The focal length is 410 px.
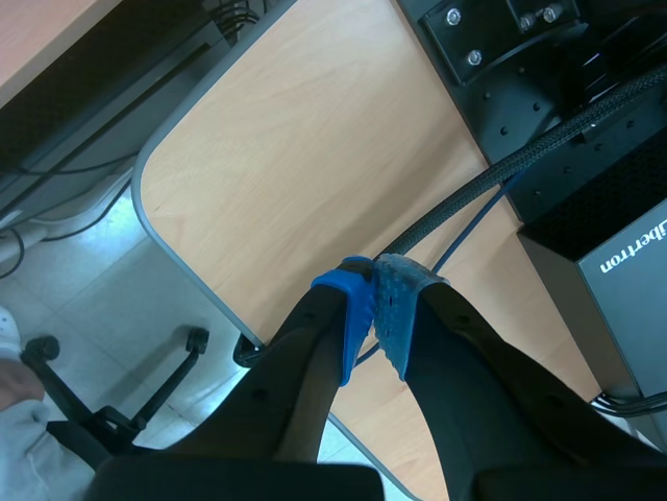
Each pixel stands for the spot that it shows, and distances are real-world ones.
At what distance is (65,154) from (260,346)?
0.357 m

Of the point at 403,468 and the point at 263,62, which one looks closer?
the point at 263,62

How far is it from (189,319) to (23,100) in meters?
0.797

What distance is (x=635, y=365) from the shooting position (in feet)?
1.042

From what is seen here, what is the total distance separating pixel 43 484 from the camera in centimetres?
57.7

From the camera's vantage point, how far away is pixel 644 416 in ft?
1.162

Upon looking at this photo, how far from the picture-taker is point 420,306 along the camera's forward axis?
0.332 ft

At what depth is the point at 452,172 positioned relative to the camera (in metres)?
0.323

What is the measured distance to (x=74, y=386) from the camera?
1132 mm

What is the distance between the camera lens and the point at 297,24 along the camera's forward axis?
27.5cm

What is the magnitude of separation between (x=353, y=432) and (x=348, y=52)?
33.2 cm

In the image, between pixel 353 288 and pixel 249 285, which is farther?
pixel 249 285

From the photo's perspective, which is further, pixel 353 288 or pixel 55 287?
pixel 55 287

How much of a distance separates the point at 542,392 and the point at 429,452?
396 mm

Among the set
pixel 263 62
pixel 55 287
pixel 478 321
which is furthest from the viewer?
pixel 55 287

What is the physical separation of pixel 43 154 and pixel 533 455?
1.770ft

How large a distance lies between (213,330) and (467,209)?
3.118 ft

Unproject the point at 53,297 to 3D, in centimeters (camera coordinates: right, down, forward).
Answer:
(-72.8, 10.2, 104.3)

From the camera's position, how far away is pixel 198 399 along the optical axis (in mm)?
1199

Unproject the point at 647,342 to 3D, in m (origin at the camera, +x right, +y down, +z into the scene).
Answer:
(0.239, 0.065, 0.311)

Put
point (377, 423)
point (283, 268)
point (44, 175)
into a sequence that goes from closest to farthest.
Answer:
point (283, 268) < point (377, 423) < point (44, 175)

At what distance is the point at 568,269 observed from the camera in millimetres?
296

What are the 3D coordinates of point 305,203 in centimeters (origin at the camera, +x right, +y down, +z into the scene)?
(-2.4, -4.3, 31.6)
